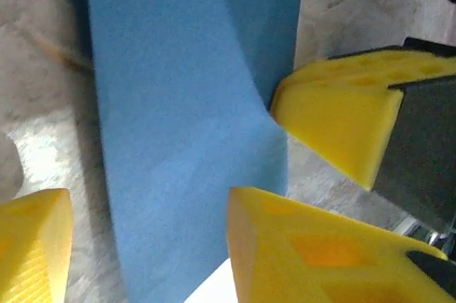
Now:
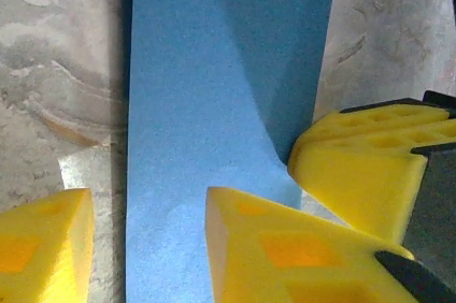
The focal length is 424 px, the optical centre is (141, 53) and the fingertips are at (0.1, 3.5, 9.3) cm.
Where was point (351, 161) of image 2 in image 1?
[331, 100]
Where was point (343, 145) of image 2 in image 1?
[324, 86]
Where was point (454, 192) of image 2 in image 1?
[428, 124]
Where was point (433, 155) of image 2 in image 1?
[410, 90]
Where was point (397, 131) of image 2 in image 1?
[377, 72]
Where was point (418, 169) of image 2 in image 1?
[395, 103]
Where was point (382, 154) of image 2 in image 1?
[361, 91]
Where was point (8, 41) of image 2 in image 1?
out of view
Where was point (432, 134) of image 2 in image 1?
[410, 73]
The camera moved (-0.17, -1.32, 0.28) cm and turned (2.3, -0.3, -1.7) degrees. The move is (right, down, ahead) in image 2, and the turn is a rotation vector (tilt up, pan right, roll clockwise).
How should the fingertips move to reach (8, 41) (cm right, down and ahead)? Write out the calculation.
In image 1: out of view, so can't triangulate
Depth by eye ~ 7.8 cm
Right of the camera = (x - centre x) * depth / focal length = (8 - 141) * 7.8 / 424 = -2.4 cm
Down from the camera = (y - centre y) * depth / focal length = (41 - 53) * 7.8 / 424 = -0.2 cm
Offset = (right, down, depth) - fingertips = (-2.4, -0.2, 7.8) - (0.1, 3.5, 9.3) = (-2.5, -3.7, -1.5) cm
Between the fingers? no
